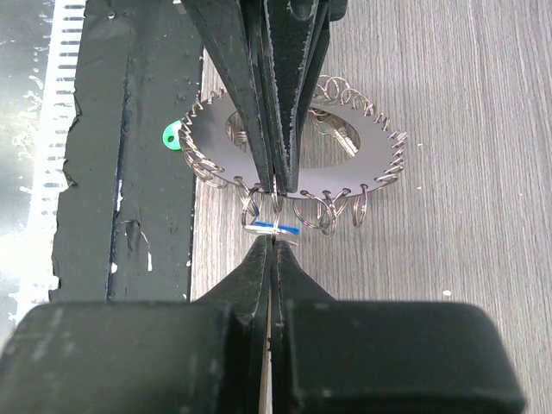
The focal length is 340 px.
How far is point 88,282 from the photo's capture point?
0.248 m

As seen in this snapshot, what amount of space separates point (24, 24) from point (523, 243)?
17.15 inches

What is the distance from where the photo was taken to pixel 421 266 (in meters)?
0.249

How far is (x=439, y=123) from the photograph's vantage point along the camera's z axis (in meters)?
0.265

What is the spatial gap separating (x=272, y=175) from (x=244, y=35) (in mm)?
57

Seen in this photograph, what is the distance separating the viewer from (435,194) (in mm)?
257

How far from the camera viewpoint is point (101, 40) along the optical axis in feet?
0.906

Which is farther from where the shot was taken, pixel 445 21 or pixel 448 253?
pixel 445 21

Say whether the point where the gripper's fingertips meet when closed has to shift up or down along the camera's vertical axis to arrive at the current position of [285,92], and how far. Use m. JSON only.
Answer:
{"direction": "up", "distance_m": 0.059}

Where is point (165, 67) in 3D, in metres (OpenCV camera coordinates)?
(-0.091, -0.113, 0.273)

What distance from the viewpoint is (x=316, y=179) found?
18.1 cm

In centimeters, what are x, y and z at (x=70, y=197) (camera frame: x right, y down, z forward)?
(-15.9, -0.7, 25.8)

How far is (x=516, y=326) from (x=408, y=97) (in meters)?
0.189

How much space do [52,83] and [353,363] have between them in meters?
0.328

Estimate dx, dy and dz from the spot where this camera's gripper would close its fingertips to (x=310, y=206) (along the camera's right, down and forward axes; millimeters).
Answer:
(27, -18, 102)

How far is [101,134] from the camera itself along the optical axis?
0.265m

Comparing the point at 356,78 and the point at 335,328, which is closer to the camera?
the point at 335,328

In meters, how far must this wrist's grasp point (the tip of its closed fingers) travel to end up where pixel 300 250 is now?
0.106

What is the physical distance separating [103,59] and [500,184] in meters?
0.332

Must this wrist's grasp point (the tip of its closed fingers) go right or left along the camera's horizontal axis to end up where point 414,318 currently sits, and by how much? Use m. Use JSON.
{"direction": "right", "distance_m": 0.016}

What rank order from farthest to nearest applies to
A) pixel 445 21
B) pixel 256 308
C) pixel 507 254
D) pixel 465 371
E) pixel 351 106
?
pixel 445 21 → pixel 507 254 → pixel 351 106 → pixel 256 308 → pixel 465 371

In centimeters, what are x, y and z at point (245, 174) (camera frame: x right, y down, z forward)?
(-1.7, -1.7, 18.2)

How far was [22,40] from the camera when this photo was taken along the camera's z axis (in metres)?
0.277

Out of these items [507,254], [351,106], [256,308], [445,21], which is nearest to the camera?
[256,308]

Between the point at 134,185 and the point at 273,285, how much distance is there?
203 mm

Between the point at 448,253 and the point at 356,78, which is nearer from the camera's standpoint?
the point at 448,253

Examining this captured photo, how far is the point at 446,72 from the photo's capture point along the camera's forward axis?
271 mm
